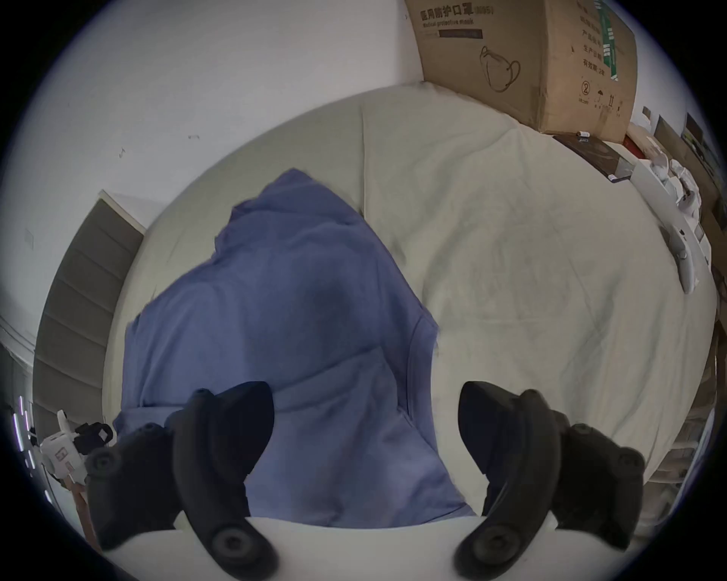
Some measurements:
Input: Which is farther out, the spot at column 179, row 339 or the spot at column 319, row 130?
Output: The spot at column 319, row 130 is more distant.
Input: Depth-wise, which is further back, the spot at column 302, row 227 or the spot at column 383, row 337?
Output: The spot at column 302, row 227 is farther.
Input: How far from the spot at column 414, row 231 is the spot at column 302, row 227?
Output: Around 12.6 cm, point to point.
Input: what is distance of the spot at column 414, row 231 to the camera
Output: The depth is 21.3 cm.
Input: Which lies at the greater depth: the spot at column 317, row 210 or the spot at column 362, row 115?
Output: My answer is the spot at column 362, row 115.
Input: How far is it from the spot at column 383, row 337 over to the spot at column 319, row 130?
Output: It's about 52.9 cm.
